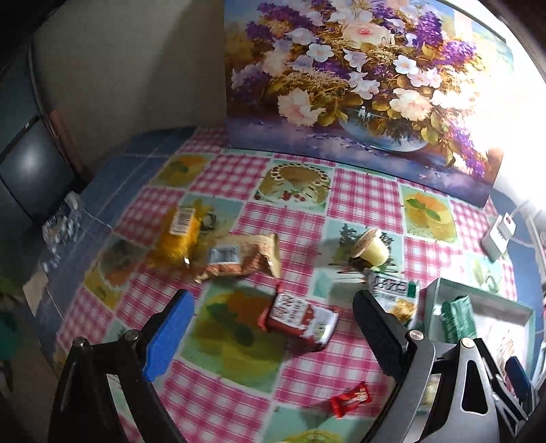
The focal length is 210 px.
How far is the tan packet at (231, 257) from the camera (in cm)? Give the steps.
Actual size ≈ 9.8 cm
Edges: (196, 260), (279, 254)
Size in the image = sqrt((279 - 196)^2 + (260 - 254)^2) = 83 px
Distance from the camera = focal length * actual size / size in the image = 210 * 9.8 / 83 = 24.8 cm
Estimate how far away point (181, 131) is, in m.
0.52
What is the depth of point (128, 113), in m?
0.54
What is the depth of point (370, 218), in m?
0.28
